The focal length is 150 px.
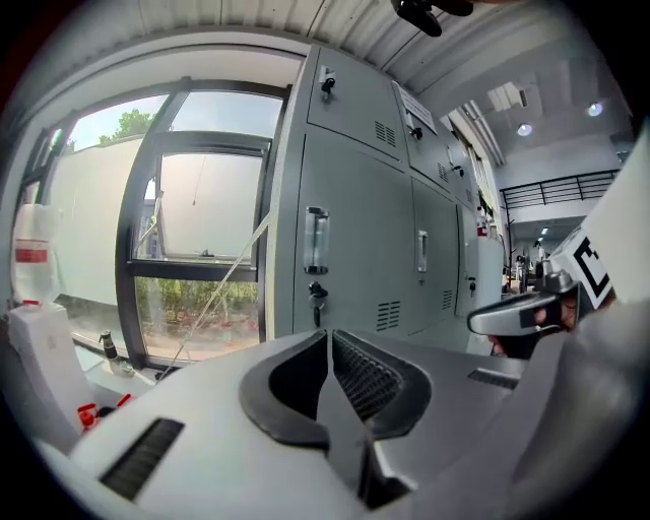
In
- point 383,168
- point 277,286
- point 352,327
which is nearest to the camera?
point 277,286

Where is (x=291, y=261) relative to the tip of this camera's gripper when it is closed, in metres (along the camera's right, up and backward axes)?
(-0.061, 0.045, -0.120)

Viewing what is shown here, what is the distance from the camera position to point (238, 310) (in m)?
0.881

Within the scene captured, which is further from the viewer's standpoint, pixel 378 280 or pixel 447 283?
pixel 447 283

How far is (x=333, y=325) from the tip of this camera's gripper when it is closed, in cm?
16.0

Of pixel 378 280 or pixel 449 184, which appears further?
pixel 449 184

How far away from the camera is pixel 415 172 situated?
0.366m

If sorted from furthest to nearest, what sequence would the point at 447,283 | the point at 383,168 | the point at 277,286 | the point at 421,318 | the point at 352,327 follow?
the point at 447,283, the point at 421,318, the point at 383,168, the point at 352,327, the point at 277,286

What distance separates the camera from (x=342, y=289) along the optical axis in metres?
0.264

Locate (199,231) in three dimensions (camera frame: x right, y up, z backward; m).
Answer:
(-0.851, 0.168, -0.846)

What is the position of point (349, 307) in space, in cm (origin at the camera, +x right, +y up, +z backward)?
(4.3, -9.4, -26.9)

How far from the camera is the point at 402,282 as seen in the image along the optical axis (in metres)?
0.328

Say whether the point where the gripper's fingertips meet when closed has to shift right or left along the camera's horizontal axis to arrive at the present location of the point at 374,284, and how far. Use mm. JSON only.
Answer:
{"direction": "right", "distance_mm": 87}

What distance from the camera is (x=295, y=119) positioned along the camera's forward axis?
0.233 meters

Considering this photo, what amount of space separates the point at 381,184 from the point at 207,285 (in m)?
1.000

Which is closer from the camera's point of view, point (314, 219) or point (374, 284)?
point (314, 219)

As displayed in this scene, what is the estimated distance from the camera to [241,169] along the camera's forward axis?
33.74 inches

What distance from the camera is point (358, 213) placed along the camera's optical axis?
28.1 cm

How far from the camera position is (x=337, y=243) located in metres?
0.262

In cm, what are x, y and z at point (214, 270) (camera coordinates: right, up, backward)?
(-61.7, -8.1, -73.3)

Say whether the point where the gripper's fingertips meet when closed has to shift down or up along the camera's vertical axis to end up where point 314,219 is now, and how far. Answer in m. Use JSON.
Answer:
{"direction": "up", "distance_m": 0.113}

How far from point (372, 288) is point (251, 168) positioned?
1061 millimetres

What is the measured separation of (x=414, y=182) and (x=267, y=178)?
822mm

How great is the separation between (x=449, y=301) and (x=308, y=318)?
0.496 meters

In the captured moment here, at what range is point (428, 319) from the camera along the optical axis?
0.376 metres

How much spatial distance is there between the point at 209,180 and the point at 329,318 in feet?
3.669

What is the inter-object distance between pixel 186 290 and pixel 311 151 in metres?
1.022
